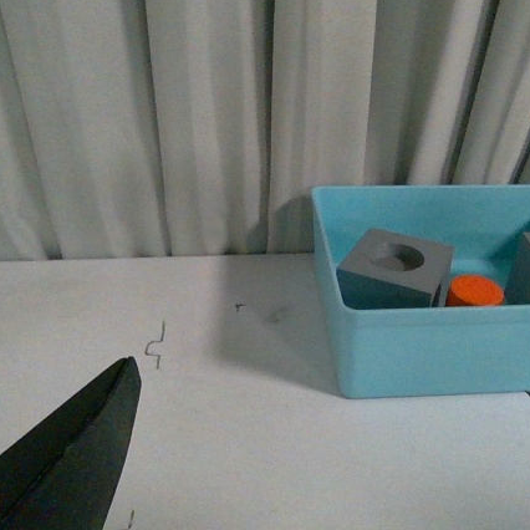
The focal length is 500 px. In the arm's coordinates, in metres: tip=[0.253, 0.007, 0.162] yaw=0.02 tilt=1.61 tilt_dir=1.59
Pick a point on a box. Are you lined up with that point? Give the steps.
Box: pixel (473, 351)
Going straight down, the gripper lands: below the image
Gap right in the image ≈ 0.152 m
Gap up in the image ≈ 0.241 m
Image right, in the arm's axes = (cos(yaw), sin(yaw)) = (cos(0.02), sin(0.02)) = (1.000, 0.020)
Image up, in the arm's axes = (-sin(yaw), cos(yaw)) = (-0.020, 1.000)
Move = gap right × image right + gap up × image up = 0.152 × (1.000, 0.020) + 0.241 × (-0.020, 1.000) = (0.147, 0.244) m
Target = tip + move = (0.253, 0.007) + (0.147, 0.244) = (0.400, 0.251) m
Length of the move = √(0.147² + 0.244²) = 0.285 m
Lined up (within 0.02 m)? 0.285 ≥ 0.02, so no
